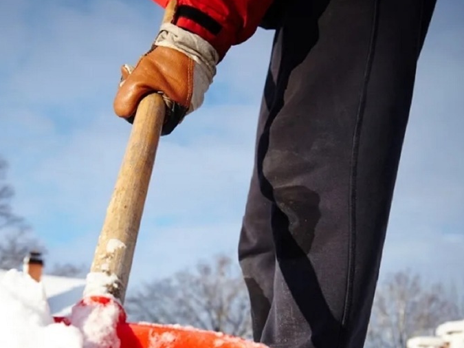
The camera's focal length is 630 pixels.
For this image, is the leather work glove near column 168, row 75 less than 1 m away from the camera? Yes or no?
Yes.
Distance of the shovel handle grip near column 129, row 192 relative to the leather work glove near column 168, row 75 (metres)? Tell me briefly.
0.187 m
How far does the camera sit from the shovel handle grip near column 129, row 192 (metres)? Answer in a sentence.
The depth is 0.793 m.
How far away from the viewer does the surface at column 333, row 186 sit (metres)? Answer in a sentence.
That's 0.852 m.
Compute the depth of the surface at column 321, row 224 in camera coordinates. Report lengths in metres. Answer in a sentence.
I'd estimate 0.853 m.
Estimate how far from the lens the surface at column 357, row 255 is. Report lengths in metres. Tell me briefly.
Looks like 0.838 m.
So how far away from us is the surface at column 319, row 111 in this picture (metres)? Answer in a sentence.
It's roughly 0.881 m from the lens.
